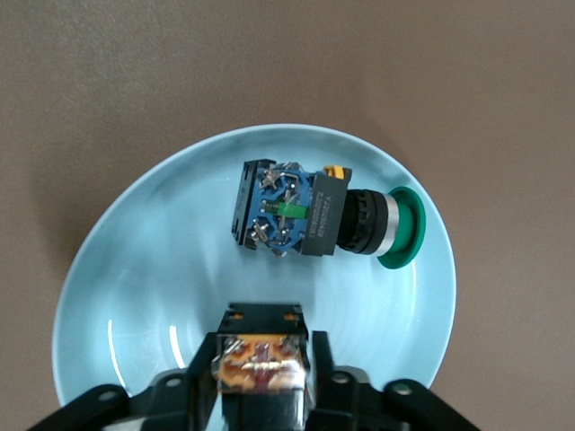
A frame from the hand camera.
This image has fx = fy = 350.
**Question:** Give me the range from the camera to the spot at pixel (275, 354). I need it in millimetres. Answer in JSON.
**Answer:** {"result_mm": 129}

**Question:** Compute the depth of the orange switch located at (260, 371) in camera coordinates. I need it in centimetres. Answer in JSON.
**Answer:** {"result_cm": 12.7}

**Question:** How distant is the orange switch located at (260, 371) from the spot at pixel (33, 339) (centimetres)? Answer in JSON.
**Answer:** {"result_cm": 9.8}

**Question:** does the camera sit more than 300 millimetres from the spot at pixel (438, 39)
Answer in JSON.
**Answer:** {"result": false}

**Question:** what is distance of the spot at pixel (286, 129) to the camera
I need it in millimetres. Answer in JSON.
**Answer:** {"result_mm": 140}

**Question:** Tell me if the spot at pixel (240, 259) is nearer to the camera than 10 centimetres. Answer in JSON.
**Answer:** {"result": false}

